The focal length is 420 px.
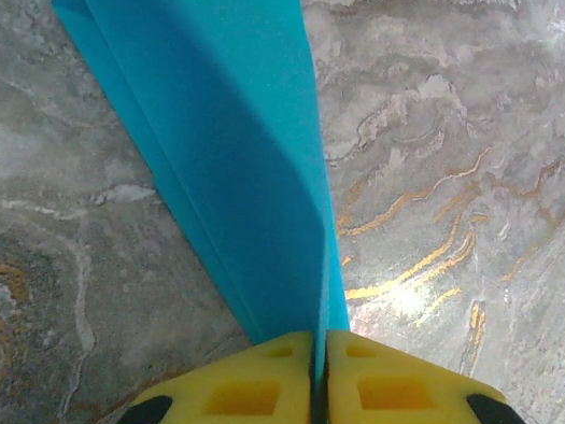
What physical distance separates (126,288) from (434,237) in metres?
0.079

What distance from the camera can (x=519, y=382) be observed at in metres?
0.122

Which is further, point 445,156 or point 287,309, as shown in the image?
point 445,156

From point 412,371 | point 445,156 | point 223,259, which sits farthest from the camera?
point 445,156

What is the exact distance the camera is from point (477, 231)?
0.122 m

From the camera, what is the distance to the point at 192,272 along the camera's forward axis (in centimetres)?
8.9

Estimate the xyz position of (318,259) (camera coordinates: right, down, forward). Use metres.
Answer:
(0.008, 0.011, 0.098)

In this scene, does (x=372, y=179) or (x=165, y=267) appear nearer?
(x=165, y=267)

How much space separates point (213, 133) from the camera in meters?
0.093

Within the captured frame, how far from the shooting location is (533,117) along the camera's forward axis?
0.454ft

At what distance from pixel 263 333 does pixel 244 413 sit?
0.072ft

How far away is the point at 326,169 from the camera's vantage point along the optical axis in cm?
10.4

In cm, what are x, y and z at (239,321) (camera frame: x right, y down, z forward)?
(-0.9, 2.3, 9.2)

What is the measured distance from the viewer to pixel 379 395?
0.233 feet

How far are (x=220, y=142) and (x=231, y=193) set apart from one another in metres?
0.011

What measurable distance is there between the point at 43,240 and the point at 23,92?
2.8 centimetres

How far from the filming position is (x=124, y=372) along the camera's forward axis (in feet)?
0.272

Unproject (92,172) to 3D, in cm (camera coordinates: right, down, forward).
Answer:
(-3.7, -0.8, 8.4)

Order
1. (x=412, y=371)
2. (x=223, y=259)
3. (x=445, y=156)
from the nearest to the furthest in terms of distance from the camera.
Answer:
1. (x=412, y=371)
2. (x=223, y=259)
3. (x=445, y=156)

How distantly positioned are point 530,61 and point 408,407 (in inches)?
5.11

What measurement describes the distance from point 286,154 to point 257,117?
1.1 centimetres

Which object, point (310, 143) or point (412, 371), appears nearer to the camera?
point (412, 371)

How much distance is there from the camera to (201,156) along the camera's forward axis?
92 mm
